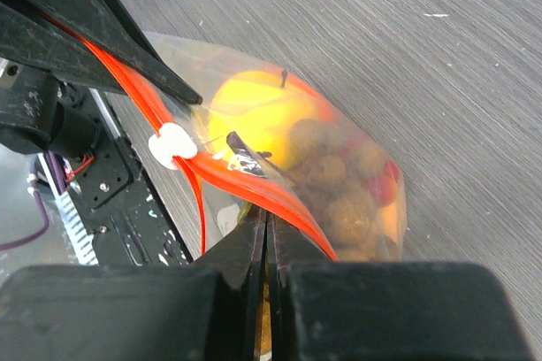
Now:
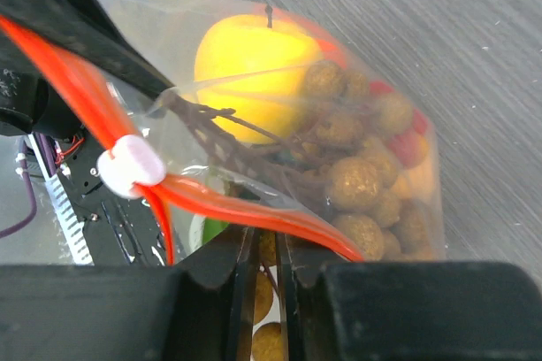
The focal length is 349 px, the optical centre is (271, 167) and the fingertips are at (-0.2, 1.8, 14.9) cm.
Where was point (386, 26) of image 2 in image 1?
[365, 48]
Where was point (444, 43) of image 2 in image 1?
[415, 62]
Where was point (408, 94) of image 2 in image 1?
[387, 107]
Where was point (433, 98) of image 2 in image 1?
[408, 108]
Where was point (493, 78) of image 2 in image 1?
[458, 89]
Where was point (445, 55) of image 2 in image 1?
[416, 71]
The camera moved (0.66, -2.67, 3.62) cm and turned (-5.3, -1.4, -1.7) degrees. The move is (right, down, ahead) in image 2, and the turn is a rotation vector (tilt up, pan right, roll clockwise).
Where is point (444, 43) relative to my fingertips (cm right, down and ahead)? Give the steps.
In image 1: (415, 62)
Lens distortion: small
Corrected for the turn = (415, 62) rotated by (5.3, 1.4, 1.7) degrees = (434, 29)
Parallax in y = 29 - 43 = -14 px
Pixels from centre = 29 - 167 = -138 px
Depth = (focal length * move down - pixels from centre * move ahead) / parallax = (349 * (-2.67) - (-138) * 3.62) / (-14) = (-931.83 - (-499.56)) / (-14) = -432.27 / (-14) = 30.9 cm
Right of the camera ~ 15.5 cm
Down from the camera ~ -11.1 cm
Offset = (right, down, depth) - fingertips = (15.5, -11.1, 30.9) - (-0.2, 1.8, 14.9) = (15.7, -12.9, 16.0) cm
Between the fingers? no
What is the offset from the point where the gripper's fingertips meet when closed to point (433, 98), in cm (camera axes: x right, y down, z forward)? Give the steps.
In image 1: (408, 108)
Lens distortion: small
Corrected for the turn = (408, 108) rotated by (5.3, 1.4, 1.7) degrees = (423, 78)
Parallax in y = 78 - 98 = -20 px
Pixels from centre = 78 - 167 = -89 px
Depth = (focal length * move down - pixels from centre * move ahead) / parallax = (349 * (-2.67) - (-89) * 3.62) / (-20) = (-931.83 - (-322.18)) / (-20) = -609.65 / (-20) = 30.5 cm
Right of the camera ~ 14.4 cm
Down from the camera ~ -6.1 cm
Offset = (right, down, depth) - fingertips = (14.4, -6.1, 30.5) - (-0.2, 1.8, 14.9) = (14.6, -7.9, 15.6) cm
Between the fingers? no
